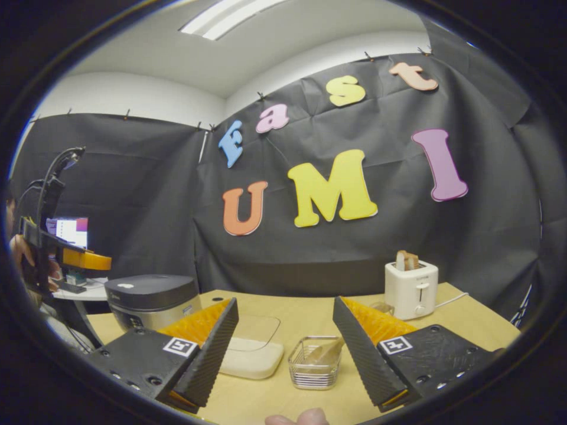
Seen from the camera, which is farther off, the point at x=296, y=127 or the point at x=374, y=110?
the point at x=296, y=127

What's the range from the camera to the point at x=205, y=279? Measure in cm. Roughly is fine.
roughly 114 cm

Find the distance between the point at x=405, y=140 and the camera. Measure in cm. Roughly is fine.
roughly 59 cm

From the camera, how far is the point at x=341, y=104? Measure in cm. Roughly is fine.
roughly 78 cm

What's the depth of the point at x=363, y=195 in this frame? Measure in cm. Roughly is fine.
roughly 68 cm

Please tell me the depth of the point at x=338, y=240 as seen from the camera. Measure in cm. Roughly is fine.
roughly 71 cm

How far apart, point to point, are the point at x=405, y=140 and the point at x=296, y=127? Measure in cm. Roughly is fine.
roughly 56 cm

